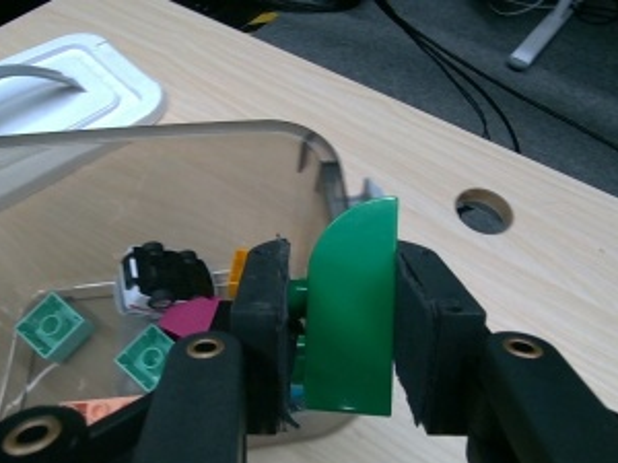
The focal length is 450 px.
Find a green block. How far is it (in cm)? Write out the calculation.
Position in the image: (54, 328)
Opposite edges: (35, 309), (74, 348)
Apparent size = √((74 − 35)² + (348 − 309)²) = 55 px
Real size ≈ 3.7 cm
Distance = focal length × real size ÷ apparent size = 450 × 3.7 ÷ 55 = 30.3 cm
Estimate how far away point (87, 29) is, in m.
0.51
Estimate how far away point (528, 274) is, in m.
0.35
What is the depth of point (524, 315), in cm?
33.0
